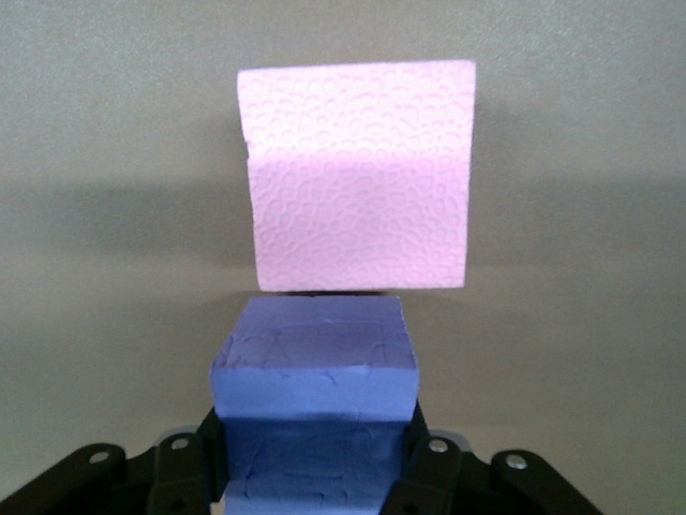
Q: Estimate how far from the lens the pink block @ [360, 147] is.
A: 4 in
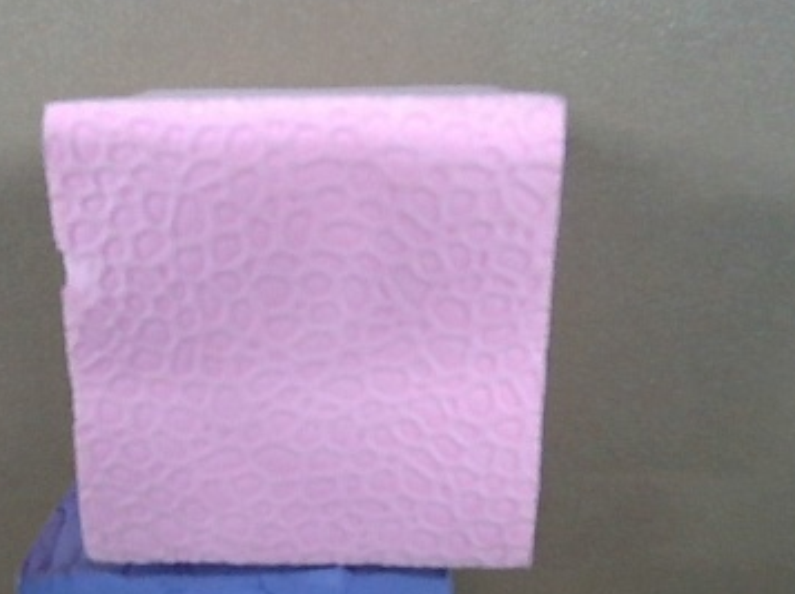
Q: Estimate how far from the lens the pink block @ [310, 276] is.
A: 4 in
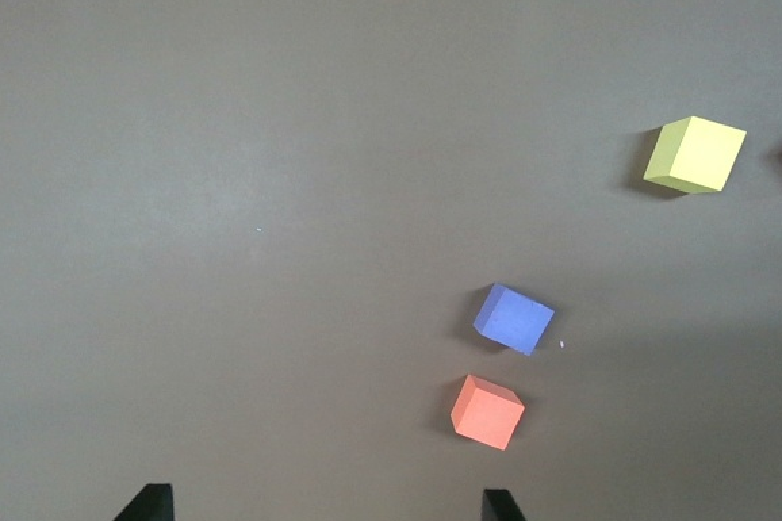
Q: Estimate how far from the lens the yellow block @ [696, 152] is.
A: 22 in
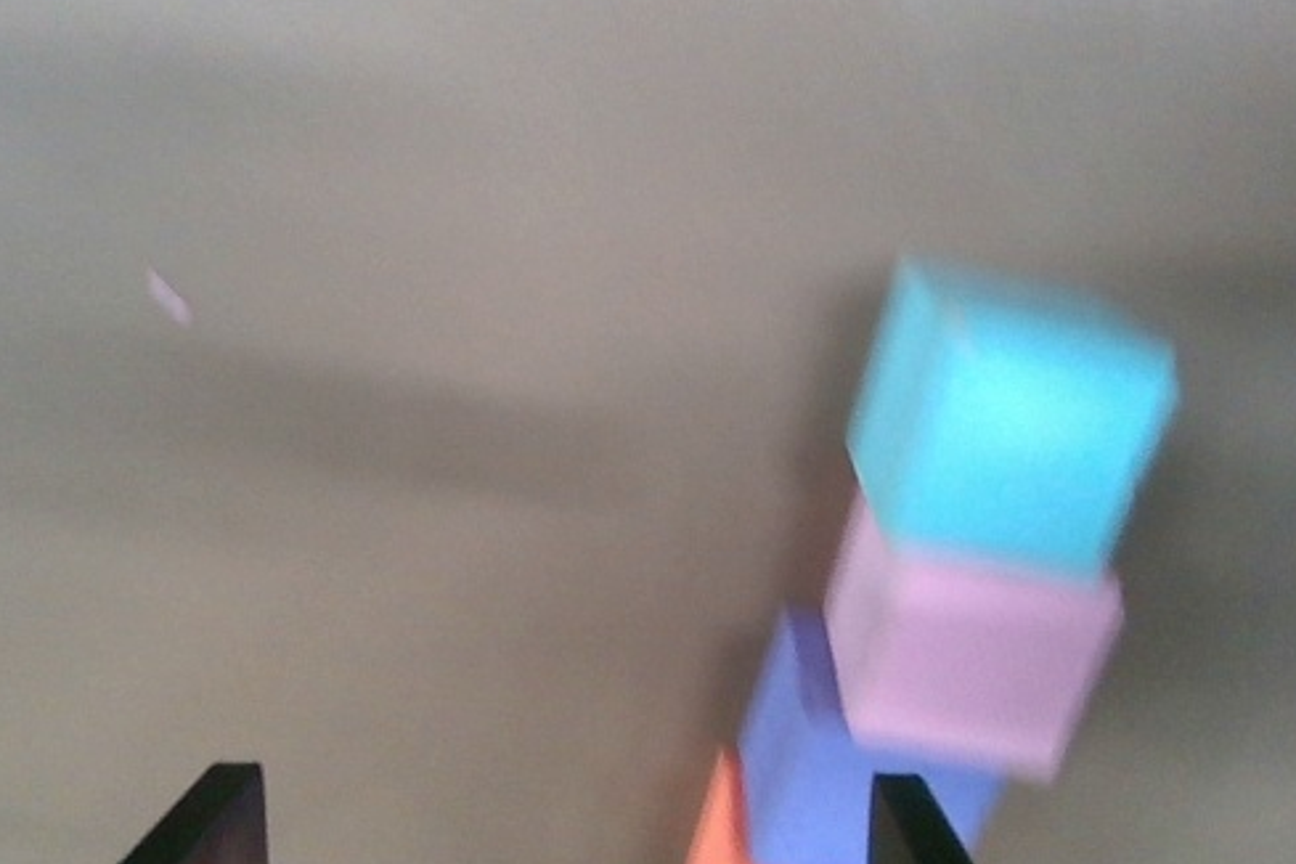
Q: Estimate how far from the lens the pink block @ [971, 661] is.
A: 11 in
